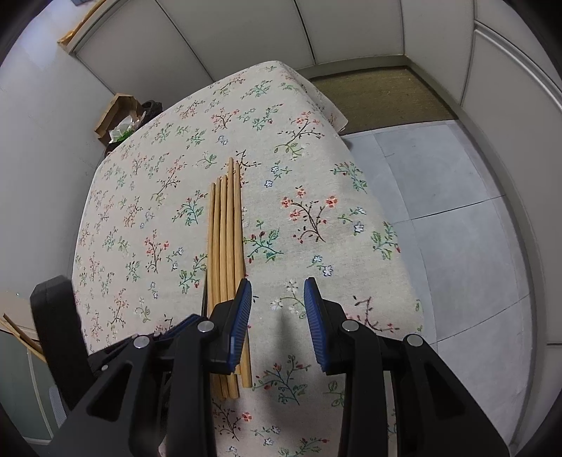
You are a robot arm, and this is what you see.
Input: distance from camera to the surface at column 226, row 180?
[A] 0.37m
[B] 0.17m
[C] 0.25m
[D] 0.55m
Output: [C] 0.25m
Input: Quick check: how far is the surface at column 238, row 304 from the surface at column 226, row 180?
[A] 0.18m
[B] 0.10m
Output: [A] 0.18m
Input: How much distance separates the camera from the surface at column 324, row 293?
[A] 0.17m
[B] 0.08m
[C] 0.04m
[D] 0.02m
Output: [A] 0.17m
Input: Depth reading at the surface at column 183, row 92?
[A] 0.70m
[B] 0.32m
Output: [A] 0.70m
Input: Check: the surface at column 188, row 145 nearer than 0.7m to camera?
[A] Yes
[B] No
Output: [A] Yes
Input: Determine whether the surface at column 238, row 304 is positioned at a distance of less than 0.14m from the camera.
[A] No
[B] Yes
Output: [B] Yes
